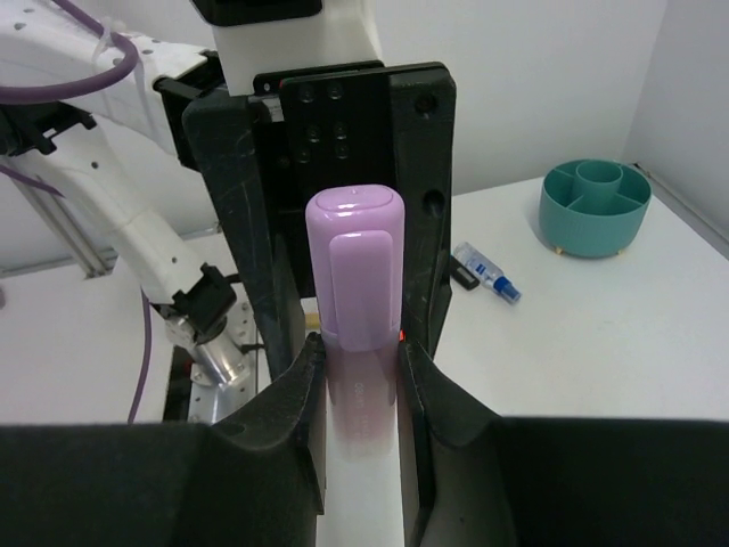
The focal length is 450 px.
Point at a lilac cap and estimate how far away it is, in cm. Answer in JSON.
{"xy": [355, 222], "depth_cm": 10.7}
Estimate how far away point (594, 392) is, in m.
0.53
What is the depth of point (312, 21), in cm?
14.9
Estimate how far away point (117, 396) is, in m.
0.61
